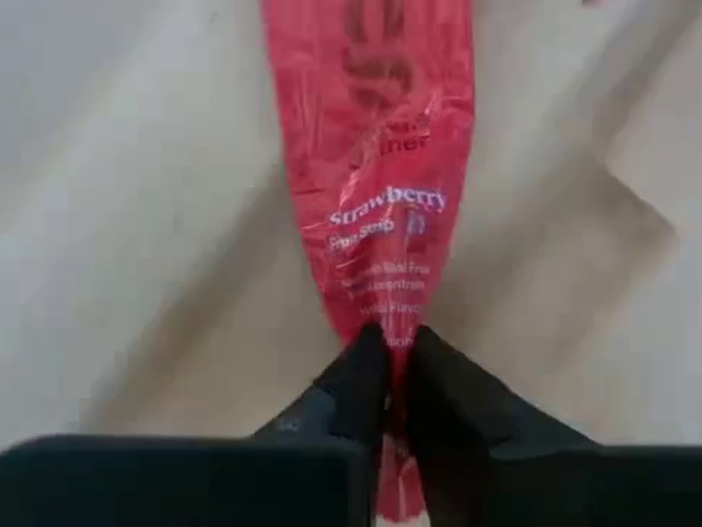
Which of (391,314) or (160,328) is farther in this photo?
(160,328)

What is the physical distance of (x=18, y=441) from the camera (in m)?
0.121

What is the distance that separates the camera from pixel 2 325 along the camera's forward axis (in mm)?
121

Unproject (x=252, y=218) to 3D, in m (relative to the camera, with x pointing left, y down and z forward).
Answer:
(0.025, -0.011, 0.119)

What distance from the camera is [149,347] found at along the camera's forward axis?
0.120 meters

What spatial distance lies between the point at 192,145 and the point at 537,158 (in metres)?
0.086

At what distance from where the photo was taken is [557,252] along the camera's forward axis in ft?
0.383

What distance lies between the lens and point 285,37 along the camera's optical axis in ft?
0.357

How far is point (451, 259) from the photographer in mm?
117

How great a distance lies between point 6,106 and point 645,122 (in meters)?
0.160

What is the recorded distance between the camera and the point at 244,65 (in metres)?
0.118

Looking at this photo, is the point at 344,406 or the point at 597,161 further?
the point at 597,161

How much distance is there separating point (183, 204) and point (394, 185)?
0.054 meters

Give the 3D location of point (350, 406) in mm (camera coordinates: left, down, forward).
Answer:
(0, 20, 68)

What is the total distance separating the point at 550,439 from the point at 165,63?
0.118m

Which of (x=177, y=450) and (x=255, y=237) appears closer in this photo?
(x=177, y=450)

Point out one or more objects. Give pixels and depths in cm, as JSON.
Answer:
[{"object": "red candy strip", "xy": [378, 192], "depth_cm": 10.2}]

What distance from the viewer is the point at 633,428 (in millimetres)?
117
